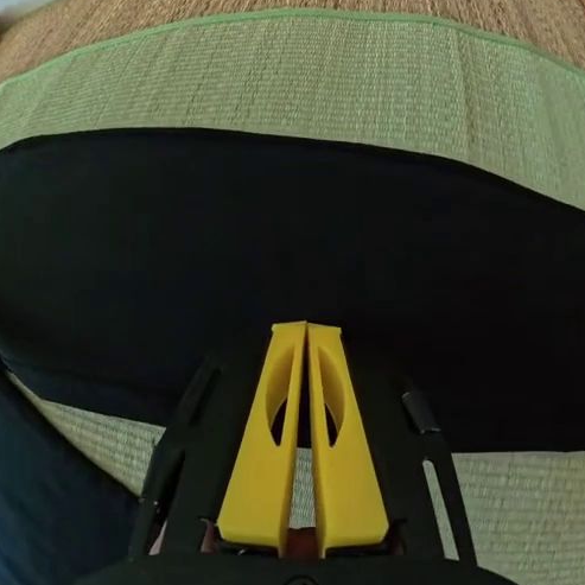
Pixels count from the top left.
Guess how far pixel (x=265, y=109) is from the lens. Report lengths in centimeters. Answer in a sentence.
Along the camera's viewing axis, pixel (x=265, y=109) is 23.5 centimeters out.
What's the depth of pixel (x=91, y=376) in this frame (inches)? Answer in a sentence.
Relative to the camera, pixel (x=91, y=376) sits at a depth of 7.5 inches.
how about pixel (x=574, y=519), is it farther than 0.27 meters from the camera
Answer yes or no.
No
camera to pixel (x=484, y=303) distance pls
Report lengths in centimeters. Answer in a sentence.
Pixel (x=484, y=303) appears at a camera distance of 16.8 centimeters.
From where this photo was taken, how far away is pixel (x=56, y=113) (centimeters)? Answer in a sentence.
Seen from the camera, pixel (x=56, y=113) lies at a depth of 28.2 centimeters.
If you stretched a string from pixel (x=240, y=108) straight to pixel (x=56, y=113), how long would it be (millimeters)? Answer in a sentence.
Pixel (x=56, y=113) lies at a distance from pixel (x=240, y=108) of about 221 millimeters.
